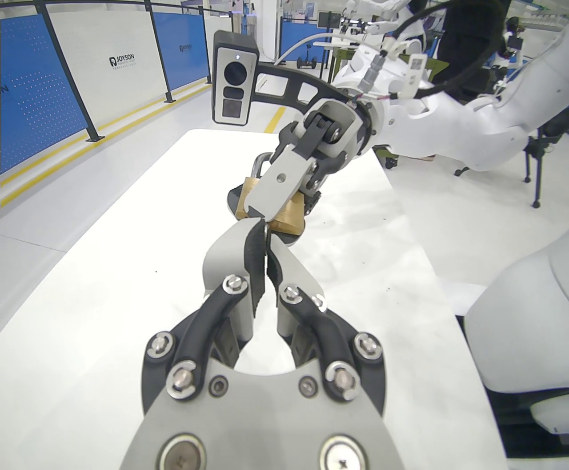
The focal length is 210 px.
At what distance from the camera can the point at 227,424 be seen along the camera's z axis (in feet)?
0.164

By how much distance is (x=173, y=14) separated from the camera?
8.646 ft

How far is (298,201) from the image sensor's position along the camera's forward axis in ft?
0.481

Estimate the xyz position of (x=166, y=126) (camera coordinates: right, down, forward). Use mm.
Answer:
(-1195, -1292, 2413)

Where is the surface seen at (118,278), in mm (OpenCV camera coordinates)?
(-219, 60, 302)

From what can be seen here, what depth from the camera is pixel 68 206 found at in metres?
1.387

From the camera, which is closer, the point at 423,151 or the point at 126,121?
the point at 423,151

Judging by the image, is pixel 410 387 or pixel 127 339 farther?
pixel 127 339

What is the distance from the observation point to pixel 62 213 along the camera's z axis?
4.371 ft

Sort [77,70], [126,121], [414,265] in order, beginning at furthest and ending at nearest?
1. [126,121]
2. [77,70]
3. [414,265]

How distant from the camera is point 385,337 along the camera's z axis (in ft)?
0.848

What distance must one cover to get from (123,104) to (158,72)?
0.767m

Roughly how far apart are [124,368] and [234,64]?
0.313m

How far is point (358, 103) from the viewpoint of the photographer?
0.185 meters

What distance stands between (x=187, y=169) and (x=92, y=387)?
17.69 inches

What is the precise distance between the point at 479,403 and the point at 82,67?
10.102ft

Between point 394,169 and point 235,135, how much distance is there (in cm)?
174.8

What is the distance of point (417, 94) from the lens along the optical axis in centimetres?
15.4

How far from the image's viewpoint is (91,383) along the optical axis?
0.208m

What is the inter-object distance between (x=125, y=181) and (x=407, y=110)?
6.262 ft

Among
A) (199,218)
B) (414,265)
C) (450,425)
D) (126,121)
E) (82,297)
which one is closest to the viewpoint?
(450,425)

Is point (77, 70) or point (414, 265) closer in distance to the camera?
point (414, 265)

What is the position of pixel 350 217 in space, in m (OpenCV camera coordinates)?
(0.161, -0.040, 0.416)
